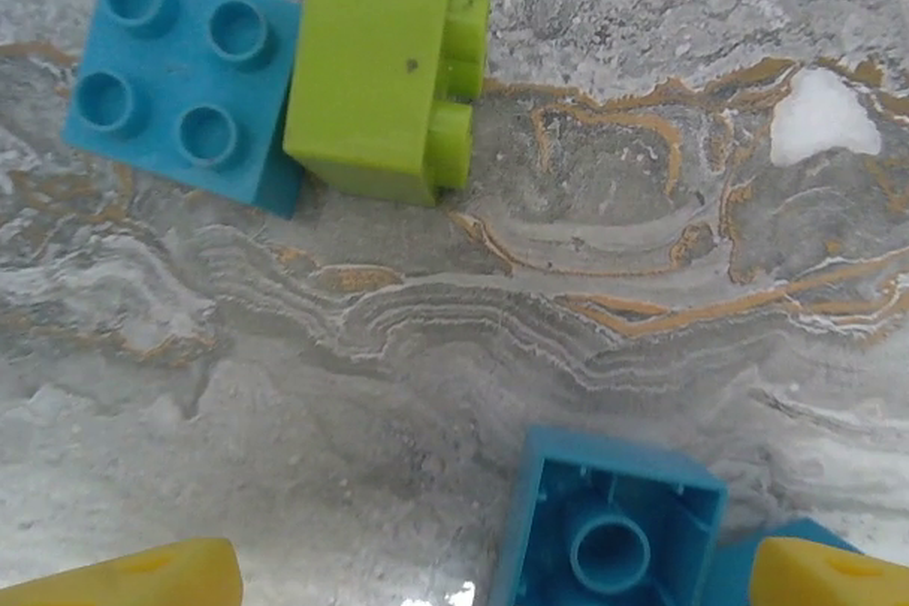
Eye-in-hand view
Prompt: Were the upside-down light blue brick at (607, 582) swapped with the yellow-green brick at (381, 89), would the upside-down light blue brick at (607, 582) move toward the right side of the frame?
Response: no

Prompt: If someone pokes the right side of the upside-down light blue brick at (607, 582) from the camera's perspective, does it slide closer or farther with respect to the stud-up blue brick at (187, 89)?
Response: closer

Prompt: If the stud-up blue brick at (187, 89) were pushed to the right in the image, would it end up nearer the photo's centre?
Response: yes

